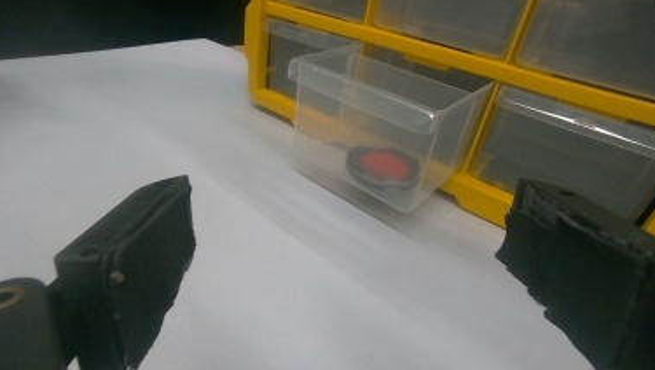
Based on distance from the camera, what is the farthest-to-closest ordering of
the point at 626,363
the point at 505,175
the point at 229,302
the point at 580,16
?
1. the point at 505,175
2. the point at 580,16
3. the point at 229,302
4. the point at 626,363

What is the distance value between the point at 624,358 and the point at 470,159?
10.68 inches

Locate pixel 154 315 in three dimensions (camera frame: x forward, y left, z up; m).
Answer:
(0.074, 0.034, -0.026)

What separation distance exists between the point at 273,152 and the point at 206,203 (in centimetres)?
10.0

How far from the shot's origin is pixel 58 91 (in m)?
0.41

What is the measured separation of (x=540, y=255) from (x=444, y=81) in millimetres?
256

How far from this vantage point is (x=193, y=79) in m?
0.50

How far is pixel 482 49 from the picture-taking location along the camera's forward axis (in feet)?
0.94

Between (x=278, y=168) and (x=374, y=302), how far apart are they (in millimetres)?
159

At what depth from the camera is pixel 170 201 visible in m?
0.07

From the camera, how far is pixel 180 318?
0.663ft

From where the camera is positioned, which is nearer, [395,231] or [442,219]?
[395,231]

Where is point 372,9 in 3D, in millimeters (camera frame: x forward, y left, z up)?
(325, -39, 151)

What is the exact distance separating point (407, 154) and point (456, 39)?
0.11 metres

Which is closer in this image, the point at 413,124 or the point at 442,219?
the point at 413,124

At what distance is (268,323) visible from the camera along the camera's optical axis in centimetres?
20.8

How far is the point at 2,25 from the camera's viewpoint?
0.46 metres

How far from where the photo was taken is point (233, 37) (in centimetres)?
77.4

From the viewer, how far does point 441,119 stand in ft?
0.74

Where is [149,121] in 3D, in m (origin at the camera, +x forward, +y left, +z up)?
(0.382, 0.184, 0.066)

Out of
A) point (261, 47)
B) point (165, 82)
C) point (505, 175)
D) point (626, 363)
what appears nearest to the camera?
point (626, 363)

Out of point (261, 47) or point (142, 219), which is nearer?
point (142, 219)

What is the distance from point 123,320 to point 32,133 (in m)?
0.37
